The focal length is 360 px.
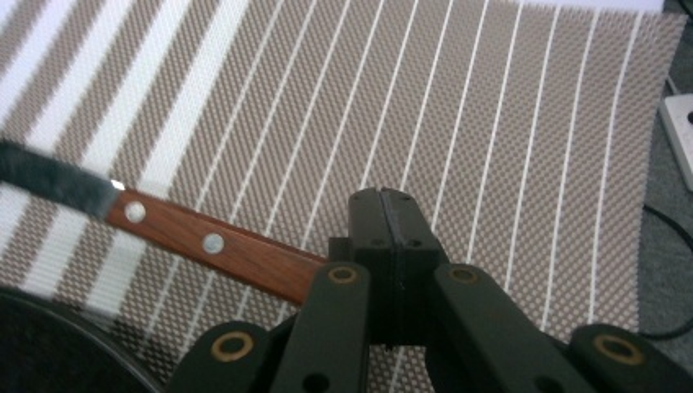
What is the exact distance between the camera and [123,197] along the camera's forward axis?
0.363ft

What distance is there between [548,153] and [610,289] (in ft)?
0.154

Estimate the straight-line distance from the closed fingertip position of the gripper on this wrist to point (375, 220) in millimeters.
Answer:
28

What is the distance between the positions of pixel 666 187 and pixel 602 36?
0.946 m

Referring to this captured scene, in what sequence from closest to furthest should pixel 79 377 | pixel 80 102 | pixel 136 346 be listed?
pixel 79 377 < pixel 136 346 < pixel 80 102

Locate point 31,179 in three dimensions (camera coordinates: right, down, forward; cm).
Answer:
(-10.7, -0.6, 12.1)

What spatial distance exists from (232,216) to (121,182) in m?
0.042

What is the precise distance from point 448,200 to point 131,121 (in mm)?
116

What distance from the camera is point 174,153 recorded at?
125 mm

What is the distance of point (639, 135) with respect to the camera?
12.2cm

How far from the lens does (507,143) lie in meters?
0.122

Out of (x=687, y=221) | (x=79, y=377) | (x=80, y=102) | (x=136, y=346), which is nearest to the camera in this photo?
(x=79, y=377)

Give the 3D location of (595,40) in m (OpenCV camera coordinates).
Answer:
(0.093, -0.058, 0.131)

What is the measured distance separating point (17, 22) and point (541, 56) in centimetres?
20.3

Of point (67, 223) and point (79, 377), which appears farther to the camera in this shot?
point (67, 223)

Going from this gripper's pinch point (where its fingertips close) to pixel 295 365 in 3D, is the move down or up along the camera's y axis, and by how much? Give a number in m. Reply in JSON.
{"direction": "down", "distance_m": 0.017}

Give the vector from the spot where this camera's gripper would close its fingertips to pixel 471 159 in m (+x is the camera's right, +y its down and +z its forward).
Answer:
(0.034, -0.019, 0.009)

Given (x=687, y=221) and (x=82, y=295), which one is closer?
(x=82, y=295)

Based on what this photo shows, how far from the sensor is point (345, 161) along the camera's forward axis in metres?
0.122

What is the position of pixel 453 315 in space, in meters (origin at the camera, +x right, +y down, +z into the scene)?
(0.018, 0.020, 0.060)

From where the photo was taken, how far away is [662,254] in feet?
2.561

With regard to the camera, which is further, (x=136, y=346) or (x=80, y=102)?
(x=80, y=102)

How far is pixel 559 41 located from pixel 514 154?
1.96 inches

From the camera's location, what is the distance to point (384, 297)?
77 millimetres

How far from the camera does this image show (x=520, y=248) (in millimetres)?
114

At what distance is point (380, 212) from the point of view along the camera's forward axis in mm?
88

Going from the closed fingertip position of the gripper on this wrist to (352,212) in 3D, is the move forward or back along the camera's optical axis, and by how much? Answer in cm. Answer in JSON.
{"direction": "back", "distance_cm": 2.4}
